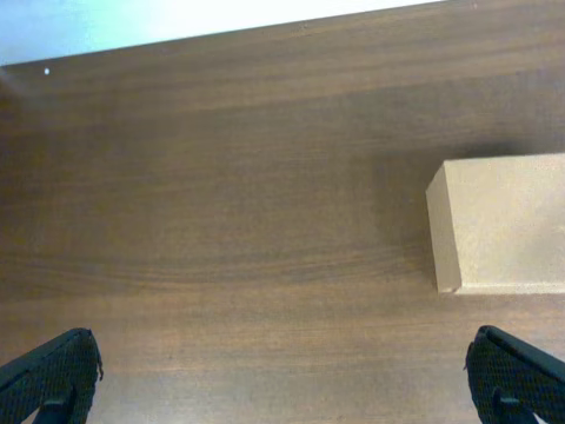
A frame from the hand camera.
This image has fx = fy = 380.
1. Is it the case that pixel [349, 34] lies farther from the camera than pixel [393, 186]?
Yes.
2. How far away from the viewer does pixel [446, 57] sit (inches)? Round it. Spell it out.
Twenty-two inches.
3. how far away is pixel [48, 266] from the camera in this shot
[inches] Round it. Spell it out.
Twenty-two inches.
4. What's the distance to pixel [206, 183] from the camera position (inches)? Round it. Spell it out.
Twenty-two inches.
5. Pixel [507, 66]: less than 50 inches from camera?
Yes.
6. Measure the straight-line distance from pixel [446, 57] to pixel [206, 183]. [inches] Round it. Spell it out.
Sixteen inches.
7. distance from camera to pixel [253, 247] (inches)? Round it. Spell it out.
Twenty inches.
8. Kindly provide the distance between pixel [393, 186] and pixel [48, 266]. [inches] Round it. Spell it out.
Twenty inches.
